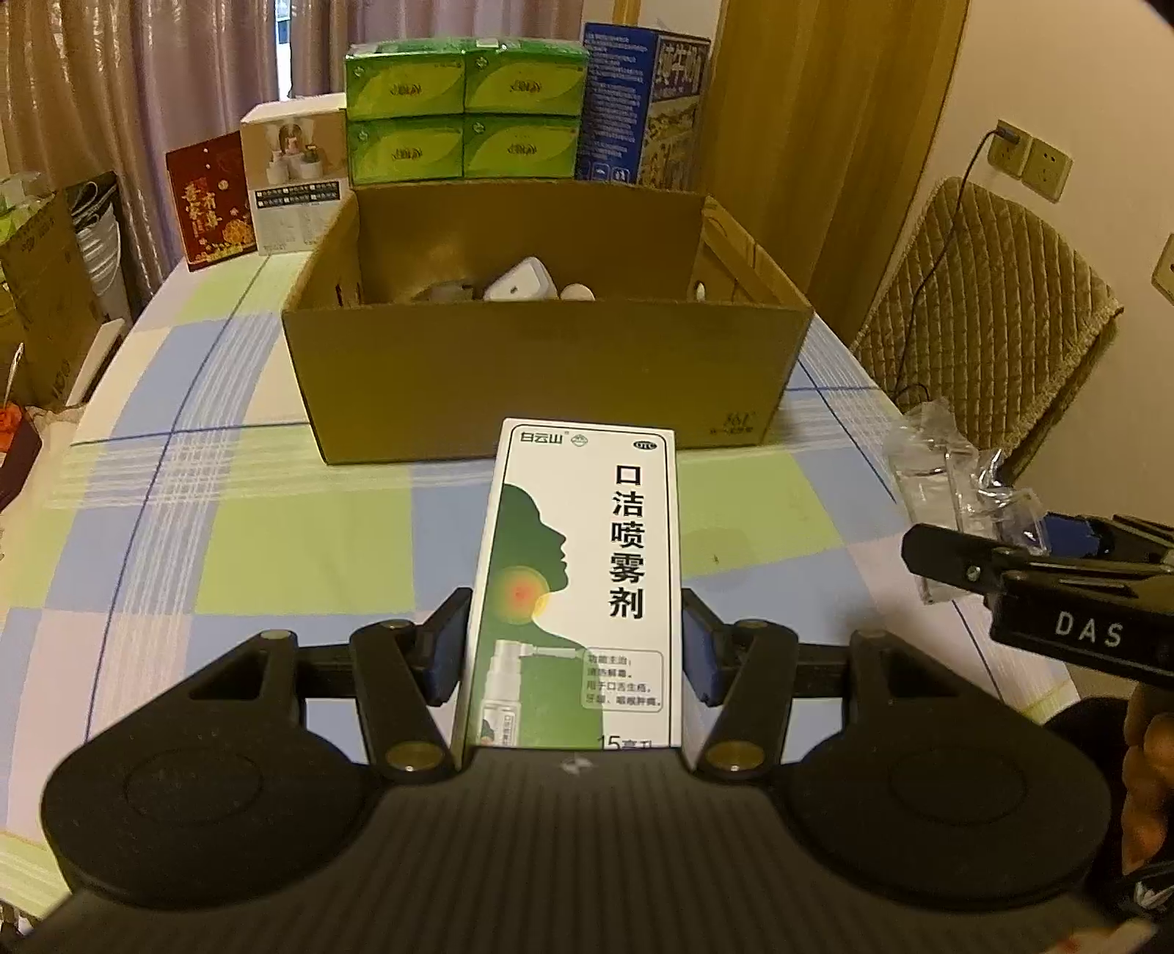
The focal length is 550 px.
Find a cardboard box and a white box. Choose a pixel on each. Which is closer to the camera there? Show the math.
Cardboard box: pixel (397, 379), depth ≈ 30.6 cm
White box: pixel (572, 650), depth ≈ 12.3 cm
Depths: 12.3 < 30.6
Closer to the camera: white box
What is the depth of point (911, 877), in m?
0.034
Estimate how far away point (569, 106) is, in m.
0.504
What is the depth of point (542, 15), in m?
1.076
